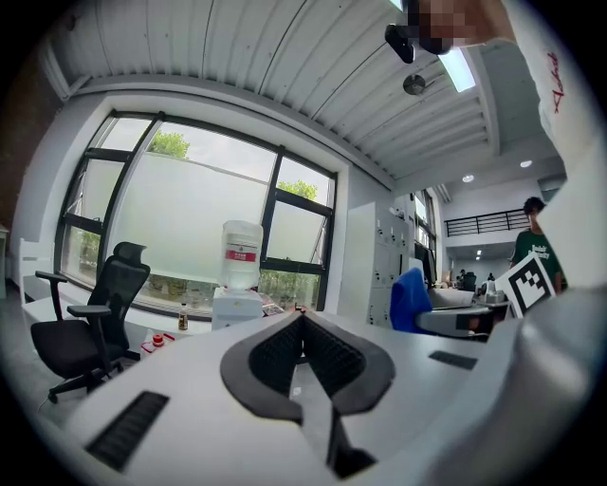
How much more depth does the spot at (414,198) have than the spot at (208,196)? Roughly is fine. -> 2.1 meters.
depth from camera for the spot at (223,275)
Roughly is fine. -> 0.8 meters.
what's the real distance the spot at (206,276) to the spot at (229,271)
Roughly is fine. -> 0.7 meters.
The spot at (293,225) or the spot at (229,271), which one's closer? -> The spot at (229,271).
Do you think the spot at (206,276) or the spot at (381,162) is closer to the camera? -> The spot at (206,276).
